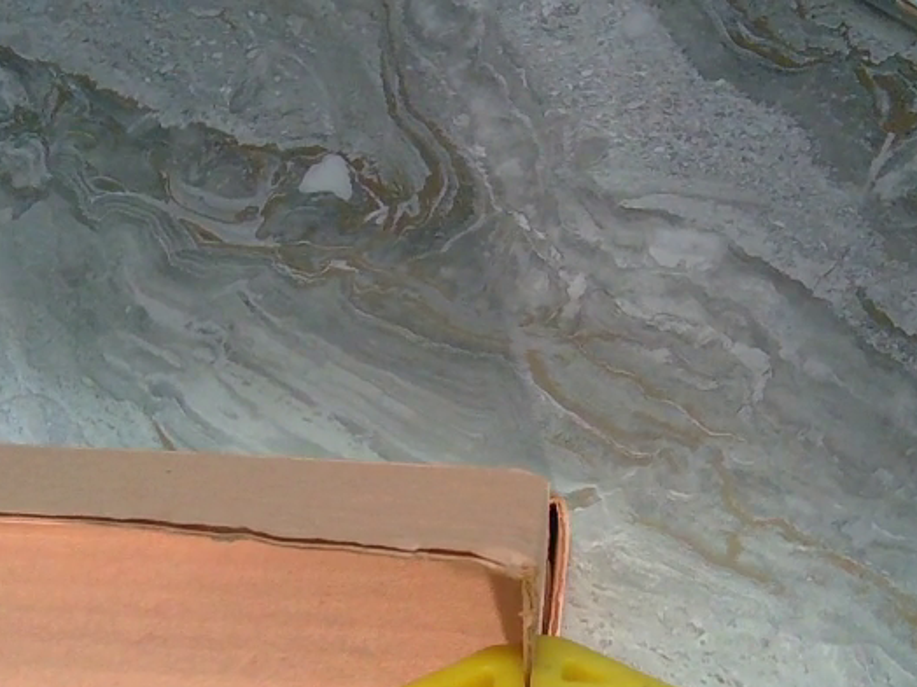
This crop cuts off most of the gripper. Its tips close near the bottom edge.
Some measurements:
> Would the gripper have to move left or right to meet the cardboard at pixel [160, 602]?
left
